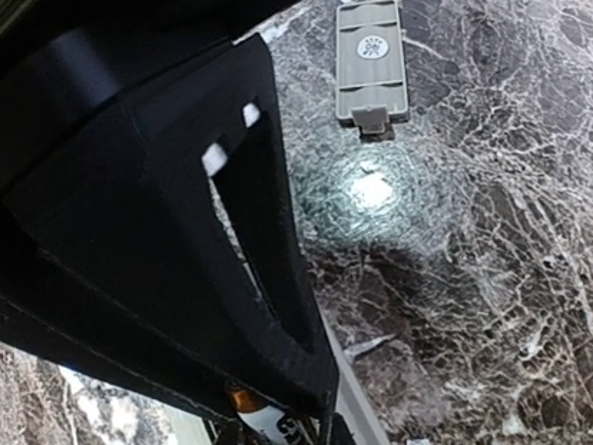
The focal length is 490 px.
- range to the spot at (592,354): 0.111m
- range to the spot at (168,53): 0.060m
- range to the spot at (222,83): 0.072m
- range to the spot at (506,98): 0.147m
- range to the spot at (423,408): 0.119m
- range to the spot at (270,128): 0.094m
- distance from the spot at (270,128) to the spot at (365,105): 0.072m
